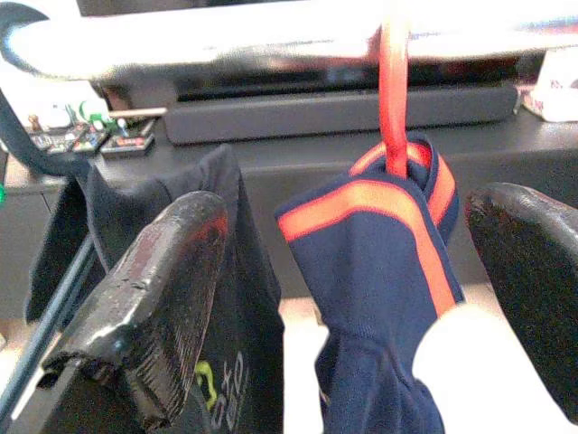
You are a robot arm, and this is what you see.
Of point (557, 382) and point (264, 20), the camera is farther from point (264, 20).
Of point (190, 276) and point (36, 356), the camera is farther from point (36, 356).
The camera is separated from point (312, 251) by 154 millimetres.
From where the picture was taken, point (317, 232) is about 158 millimetres away.
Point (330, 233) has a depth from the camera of 153 millimetres.
